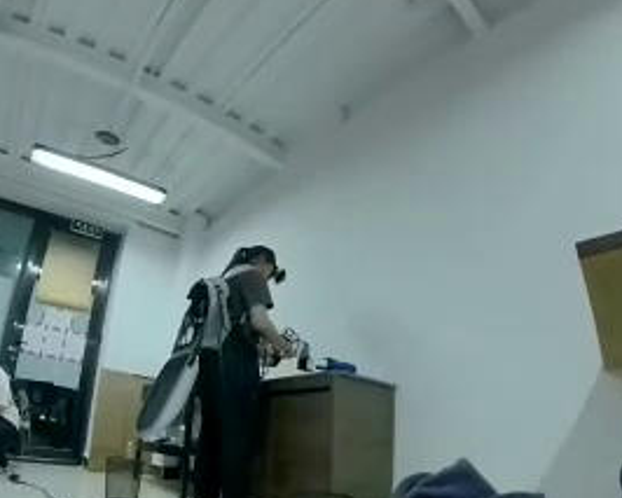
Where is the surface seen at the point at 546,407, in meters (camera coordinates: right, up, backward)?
(0.912, -0.527, -1.166)

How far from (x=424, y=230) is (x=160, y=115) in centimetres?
225.6

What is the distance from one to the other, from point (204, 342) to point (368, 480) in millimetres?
932

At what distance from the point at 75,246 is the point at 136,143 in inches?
50.96

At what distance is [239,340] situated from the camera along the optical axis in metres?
1.516

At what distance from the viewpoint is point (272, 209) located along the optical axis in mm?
3040

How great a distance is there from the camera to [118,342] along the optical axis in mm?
2933

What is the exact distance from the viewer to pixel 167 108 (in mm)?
2547

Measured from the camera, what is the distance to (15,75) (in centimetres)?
219.0

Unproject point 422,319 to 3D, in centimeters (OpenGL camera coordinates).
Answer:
(54.3, -31.9, -170.6)

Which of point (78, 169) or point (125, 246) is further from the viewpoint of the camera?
point (125, 246)

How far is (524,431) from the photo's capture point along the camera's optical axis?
3.860 feet

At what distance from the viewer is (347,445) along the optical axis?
1268 millimetres

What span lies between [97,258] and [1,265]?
1.002 m

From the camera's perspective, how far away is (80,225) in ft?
11.150

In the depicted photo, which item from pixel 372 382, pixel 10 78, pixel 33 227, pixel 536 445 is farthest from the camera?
pixel 33 227

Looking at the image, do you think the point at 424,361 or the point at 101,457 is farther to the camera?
the point at 101,457

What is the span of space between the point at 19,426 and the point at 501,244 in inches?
122.58

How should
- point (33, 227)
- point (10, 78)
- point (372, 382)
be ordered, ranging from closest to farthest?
point (372, 382)
point (10, 78)
point (33, 227)

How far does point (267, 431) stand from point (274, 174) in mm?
2313

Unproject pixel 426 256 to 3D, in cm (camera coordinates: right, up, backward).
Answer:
(58.1, -2.2, -182.9)

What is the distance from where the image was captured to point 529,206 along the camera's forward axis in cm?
154.6

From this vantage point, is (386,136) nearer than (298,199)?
Yes
